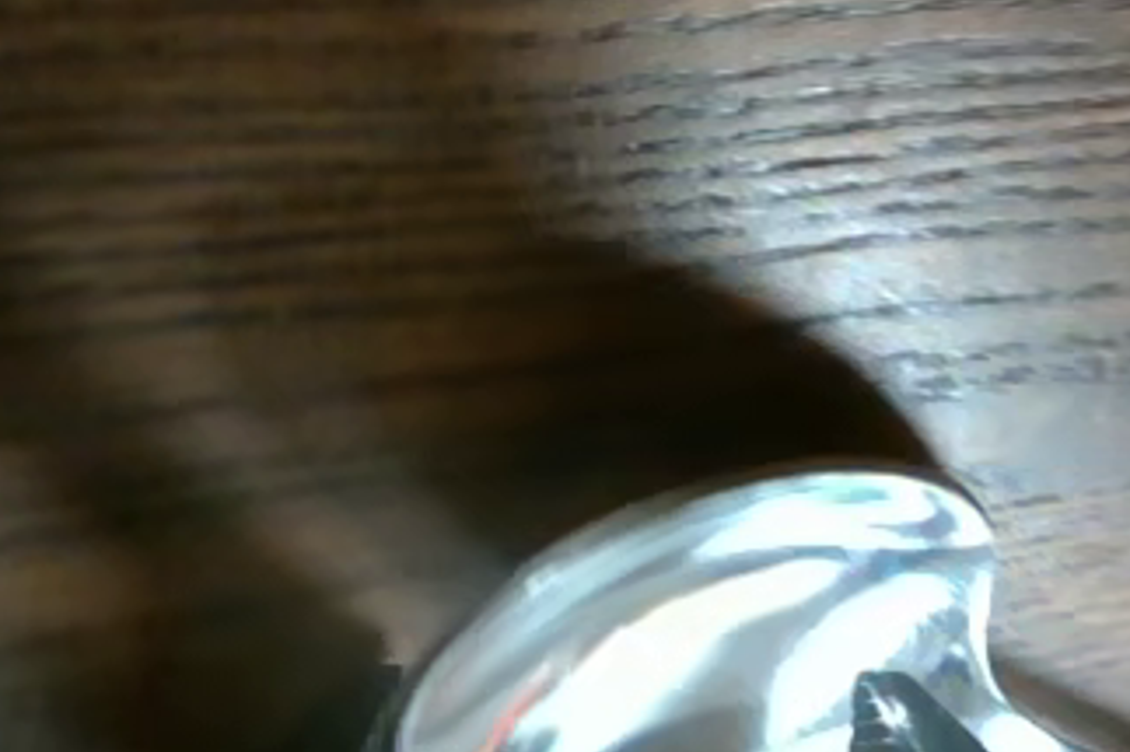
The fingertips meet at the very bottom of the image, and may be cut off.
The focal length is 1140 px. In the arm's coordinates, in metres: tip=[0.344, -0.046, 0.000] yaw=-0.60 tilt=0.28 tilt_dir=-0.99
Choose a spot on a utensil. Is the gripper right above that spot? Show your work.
Utensil: at (652, 666)
Where the gripper would land: (597, 672)
Error right in the image ~ 0.005 m
Error up in the image ~ 0.000 m
Image right, in the arm's axes = (cos(yaw), sin(yaw)) = (cos(-0.60), sin(-0.60)) = (0.825, -0.565)
Image up, in the arm's axes = (-sin(yaw), cos(yaw)) = (0.565, 0.825)
Move = error right * image right + error up * image up = 0.005 * (0.825, -0.565) + 0.000 * (0.565, 0.825) = (0.004, -0.003) m
Target = tip + move = (0.344, -0.046) + (0.004, -0.003) = (0.348, -0.049) m
Distance to move = sqrt(0.004**2 + (-0.003)**2) = 0.005 m
Lined up (within 0.02 m)? 0.005 < 0.02, so yes
